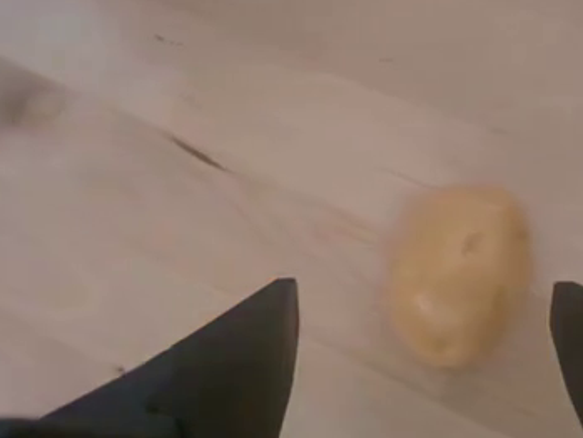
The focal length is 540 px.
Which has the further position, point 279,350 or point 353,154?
point 353,154

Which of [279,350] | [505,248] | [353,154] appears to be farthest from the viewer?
[353,154]

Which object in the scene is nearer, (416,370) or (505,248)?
(505,248)

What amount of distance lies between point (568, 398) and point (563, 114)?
9.8 cm

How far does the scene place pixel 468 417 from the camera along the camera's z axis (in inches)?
7.12

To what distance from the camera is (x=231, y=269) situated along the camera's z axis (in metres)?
0.22

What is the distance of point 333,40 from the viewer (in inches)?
8.32

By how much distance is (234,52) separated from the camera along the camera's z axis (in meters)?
0.23

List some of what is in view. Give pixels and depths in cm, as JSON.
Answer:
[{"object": "potato", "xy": [456, 276], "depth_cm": 15.7}]

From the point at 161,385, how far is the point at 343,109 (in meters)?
0.16

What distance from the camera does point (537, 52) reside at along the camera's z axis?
183 mm

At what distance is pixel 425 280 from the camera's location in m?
0.16

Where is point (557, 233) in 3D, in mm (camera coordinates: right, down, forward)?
(91, 5, 176)

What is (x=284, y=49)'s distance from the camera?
0.715 ft

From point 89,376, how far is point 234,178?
99mm

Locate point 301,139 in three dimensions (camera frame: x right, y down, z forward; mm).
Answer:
(4, -31, 212)

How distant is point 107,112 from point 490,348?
7.13 inches

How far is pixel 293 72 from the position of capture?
0.22m
